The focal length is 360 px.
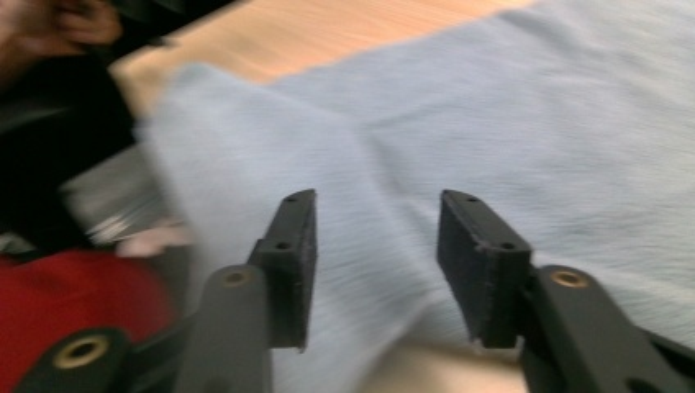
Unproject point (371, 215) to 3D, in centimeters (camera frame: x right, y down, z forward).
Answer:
(1.5, 1.2, 21.9)

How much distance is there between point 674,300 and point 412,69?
237 mm

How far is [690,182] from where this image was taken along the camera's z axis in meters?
0.18

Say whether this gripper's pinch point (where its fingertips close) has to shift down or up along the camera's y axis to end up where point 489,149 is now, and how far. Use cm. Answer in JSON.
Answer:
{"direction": "up", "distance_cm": 3.7}

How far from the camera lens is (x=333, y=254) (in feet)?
0.68

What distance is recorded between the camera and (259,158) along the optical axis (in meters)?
0.28

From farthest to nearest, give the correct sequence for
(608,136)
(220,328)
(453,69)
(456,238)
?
(453,69)
(608,136)
(456,238)
(220,328)

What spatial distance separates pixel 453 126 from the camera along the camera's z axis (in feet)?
0.83

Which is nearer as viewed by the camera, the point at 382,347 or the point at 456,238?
the point at 456,238

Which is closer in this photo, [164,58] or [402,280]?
[402,280]

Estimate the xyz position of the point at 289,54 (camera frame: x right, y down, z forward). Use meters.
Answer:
(-0.063, -0.154, 0.387)

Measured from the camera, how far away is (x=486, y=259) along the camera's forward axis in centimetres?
7.2

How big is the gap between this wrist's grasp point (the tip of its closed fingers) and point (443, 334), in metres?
0.09

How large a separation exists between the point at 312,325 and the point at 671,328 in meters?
0.15

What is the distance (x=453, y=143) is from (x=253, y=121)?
17.1 centimetres

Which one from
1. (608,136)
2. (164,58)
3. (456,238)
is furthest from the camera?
(164,58)

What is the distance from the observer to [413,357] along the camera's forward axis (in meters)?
0.17

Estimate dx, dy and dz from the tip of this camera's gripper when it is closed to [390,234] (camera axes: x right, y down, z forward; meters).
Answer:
(0.017, 0.016, 0.094)

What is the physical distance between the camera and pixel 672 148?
0.20 m

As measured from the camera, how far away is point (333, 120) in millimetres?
291

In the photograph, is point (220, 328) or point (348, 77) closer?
point (220, 328)

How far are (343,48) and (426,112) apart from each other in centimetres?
14.6

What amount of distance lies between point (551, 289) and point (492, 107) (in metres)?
0.22

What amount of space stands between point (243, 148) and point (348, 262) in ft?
0.48

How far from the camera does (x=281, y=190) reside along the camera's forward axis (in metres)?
0.25

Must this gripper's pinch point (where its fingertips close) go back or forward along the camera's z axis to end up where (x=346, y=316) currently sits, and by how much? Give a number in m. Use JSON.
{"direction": "forward", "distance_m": 0.067}

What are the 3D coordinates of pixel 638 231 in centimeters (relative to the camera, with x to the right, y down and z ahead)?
(14.3, 1.8, 17.3)
